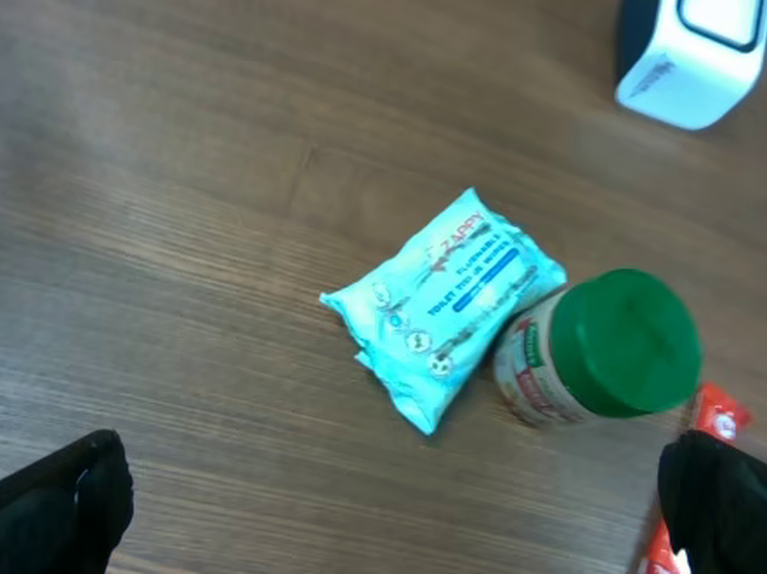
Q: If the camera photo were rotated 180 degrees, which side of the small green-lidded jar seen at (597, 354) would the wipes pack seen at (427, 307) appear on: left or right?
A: right
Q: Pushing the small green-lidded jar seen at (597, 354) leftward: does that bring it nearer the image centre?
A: yes
